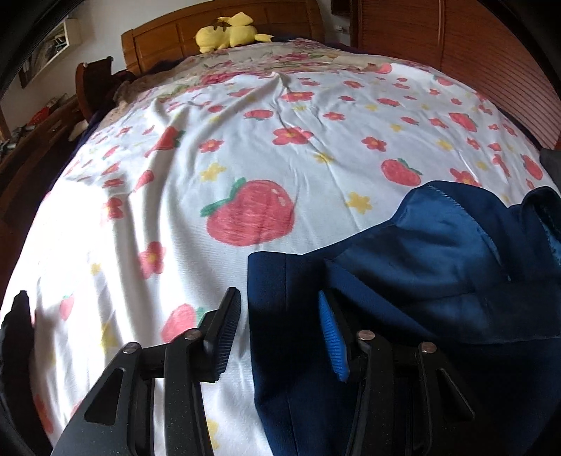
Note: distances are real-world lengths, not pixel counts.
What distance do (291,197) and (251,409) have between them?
16.3 cm

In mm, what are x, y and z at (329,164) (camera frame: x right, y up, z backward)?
(53, 77, -213)

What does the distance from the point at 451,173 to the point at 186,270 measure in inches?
12.04

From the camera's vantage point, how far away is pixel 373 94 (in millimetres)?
358

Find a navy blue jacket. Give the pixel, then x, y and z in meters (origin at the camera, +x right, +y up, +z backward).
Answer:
(438, 280), at (0.108, -0.028, -0.118)

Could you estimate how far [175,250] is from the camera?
0.534ft

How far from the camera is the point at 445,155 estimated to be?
0.222m

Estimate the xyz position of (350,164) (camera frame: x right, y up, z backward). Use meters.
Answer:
(0.076, 0.077, -0.212)

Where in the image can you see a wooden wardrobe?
[491,52]

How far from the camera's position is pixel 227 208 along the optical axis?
186 millimetres

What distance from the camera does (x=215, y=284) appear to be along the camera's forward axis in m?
0.144

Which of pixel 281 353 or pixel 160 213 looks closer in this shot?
pixel 281 353

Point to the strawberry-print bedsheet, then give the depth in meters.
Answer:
[245, 158], 0.230 meters

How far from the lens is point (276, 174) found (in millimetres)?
208

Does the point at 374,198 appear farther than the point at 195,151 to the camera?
No

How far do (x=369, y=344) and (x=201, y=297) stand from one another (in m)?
0.109

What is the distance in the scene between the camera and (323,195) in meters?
0.188

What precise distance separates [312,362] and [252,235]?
0.100m

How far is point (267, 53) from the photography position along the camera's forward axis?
801mm

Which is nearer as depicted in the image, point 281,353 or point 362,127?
point 281,353
